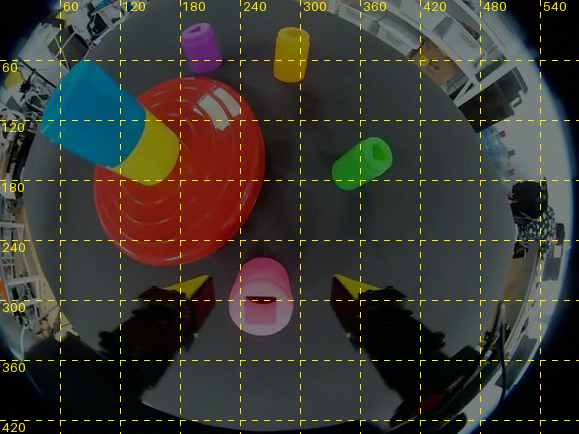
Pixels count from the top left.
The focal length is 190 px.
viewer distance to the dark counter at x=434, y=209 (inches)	6
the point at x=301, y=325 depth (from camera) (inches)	5
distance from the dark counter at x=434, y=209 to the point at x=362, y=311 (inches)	6
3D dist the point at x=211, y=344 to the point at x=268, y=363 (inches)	2
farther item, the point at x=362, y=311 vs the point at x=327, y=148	point at x=327, y=148
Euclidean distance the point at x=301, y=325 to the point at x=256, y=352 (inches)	2
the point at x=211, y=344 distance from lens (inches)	5
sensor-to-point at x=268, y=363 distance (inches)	5
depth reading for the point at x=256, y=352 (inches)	5
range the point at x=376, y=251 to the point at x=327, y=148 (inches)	4
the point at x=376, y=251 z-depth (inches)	6
